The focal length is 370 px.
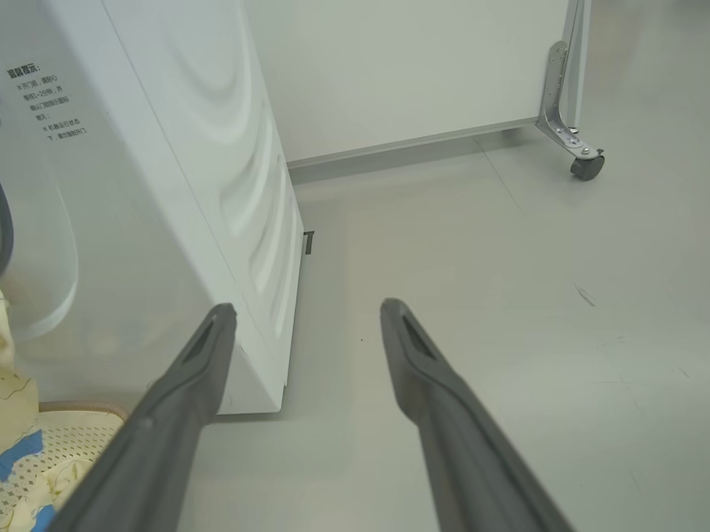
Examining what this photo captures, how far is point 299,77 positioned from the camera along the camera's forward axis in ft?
2.41

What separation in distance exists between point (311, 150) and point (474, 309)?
0.50 metres

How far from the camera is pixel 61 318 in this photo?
338 mm

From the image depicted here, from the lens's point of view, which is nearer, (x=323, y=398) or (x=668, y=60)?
(x=323, y=398)

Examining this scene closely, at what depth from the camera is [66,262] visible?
0.30 meters

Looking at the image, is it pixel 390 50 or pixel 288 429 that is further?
pixel 390 50

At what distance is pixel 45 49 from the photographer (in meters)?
0.18

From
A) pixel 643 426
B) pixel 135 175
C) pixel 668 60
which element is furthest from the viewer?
pixel 668 60

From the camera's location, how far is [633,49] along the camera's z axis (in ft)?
3.99

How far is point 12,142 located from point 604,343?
2.265ft

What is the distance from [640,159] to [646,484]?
2.204 ft

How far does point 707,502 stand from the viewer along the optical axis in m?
0.39

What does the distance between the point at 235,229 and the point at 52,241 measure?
0.558 feet

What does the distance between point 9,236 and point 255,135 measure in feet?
1.02

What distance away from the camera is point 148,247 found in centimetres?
28.0

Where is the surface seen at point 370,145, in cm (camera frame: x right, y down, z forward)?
(3.5, -28.0, 85.6)

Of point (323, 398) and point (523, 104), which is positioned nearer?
point (323, 398)

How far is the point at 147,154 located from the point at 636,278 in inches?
27.21

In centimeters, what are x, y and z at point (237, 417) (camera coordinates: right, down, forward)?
(-17.1, 22.3, 51.9)

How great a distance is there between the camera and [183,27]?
0.31 m

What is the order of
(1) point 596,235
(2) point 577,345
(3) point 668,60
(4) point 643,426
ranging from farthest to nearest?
(3) point 668,60 → (1) point 596,235 → (2) point 577,345 → (4) point 643,426

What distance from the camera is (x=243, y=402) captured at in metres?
0.47

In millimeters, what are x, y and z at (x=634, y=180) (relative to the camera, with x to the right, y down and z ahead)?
(546, -168, 773)
